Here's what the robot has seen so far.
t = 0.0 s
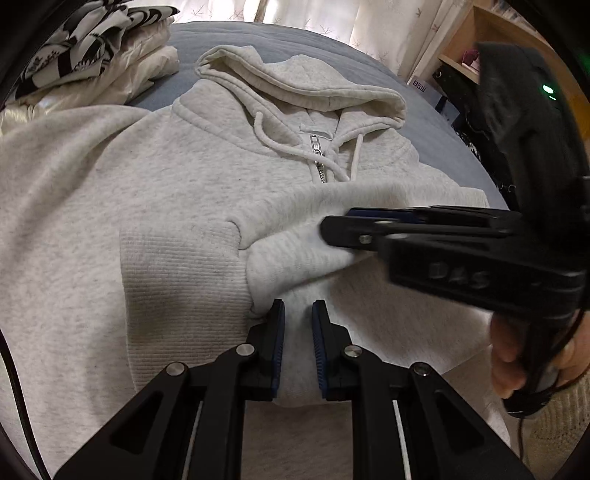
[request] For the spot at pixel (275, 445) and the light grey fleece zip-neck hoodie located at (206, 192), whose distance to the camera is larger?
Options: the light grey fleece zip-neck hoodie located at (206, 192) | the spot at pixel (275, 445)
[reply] the light grey fleece zip-neck hoodie located at (206, 192)
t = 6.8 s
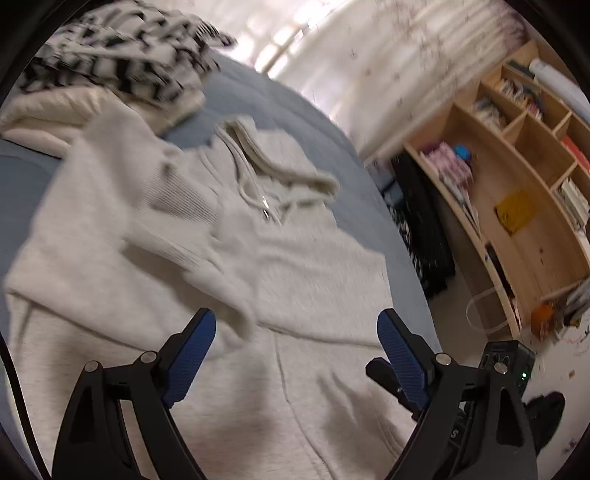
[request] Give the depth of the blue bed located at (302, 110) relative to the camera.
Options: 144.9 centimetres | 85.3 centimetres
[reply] 85.3 centimetres
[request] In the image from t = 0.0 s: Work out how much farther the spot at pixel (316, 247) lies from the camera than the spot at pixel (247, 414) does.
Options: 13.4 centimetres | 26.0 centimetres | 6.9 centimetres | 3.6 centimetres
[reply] 3.6 centimetres
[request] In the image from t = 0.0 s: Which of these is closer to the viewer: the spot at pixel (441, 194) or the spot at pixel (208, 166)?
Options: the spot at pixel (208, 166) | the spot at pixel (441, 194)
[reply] the spot at pixel (208, 166)
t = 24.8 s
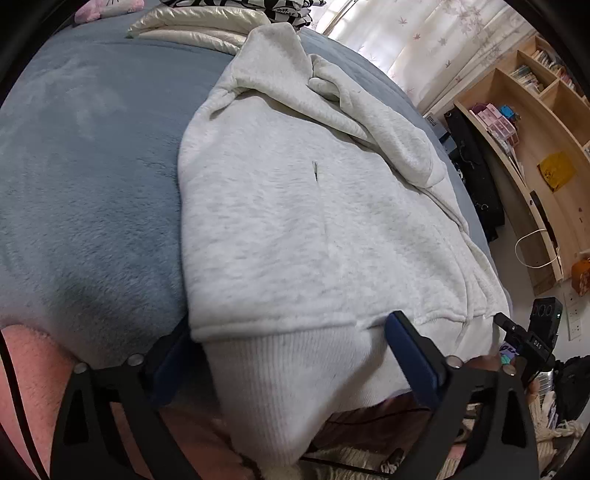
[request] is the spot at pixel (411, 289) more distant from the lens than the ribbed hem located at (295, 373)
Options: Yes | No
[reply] Yes
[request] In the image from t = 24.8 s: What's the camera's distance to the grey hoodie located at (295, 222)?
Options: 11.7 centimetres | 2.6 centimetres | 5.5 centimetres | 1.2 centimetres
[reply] 11.7 centimetres
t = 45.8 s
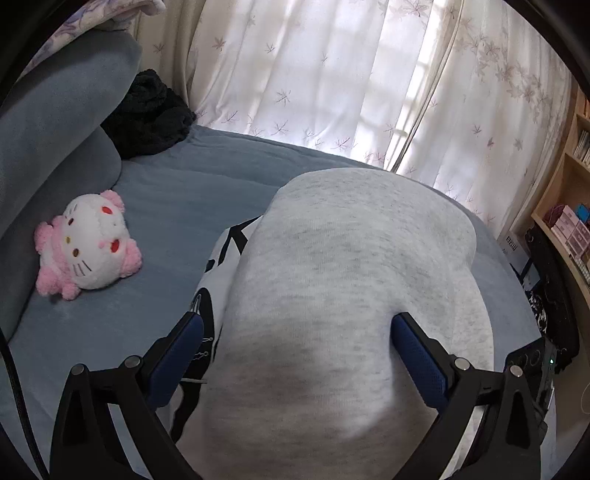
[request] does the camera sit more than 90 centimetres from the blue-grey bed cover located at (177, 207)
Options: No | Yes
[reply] No
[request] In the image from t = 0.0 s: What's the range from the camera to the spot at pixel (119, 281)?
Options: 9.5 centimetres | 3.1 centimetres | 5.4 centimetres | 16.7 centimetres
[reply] 9.5 centimetres
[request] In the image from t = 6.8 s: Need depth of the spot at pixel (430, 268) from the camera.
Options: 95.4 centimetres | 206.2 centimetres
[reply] 95.4 centimetres
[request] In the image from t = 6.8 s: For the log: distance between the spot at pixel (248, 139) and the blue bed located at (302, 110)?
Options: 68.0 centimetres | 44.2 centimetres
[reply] 68.0 centimetres
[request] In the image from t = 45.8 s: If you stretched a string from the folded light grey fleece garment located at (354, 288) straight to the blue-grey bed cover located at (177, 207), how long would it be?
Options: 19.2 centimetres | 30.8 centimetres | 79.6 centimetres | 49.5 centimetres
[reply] 49.5 centimetres
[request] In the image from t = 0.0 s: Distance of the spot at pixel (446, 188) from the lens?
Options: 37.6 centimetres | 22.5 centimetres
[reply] 22.5 centimetres
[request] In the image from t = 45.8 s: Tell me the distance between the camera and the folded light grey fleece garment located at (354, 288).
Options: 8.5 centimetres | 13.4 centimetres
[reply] 13.4 centimetres
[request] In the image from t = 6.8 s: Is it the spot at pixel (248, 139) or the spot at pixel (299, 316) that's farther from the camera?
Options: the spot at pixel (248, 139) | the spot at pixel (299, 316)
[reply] the spot at pixel (248, 139)
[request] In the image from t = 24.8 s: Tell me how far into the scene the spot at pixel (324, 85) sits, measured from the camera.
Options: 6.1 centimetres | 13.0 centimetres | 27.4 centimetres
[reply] 27.4 centimetres
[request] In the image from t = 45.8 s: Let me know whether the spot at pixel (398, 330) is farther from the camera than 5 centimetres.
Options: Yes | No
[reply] Yes
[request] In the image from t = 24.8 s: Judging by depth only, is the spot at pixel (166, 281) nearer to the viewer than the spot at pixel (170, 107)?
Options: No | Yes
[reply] Yes
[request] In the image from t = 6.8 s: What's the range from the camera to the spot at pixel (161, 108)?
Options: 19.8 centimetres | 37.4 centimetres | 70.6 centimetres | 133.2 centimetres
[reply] 19.8 centimetres
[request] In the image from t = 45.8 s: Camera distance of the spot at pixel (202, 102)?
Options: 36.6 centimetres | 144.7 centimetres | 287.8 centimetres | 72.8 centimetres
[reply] 72.8 centimetres
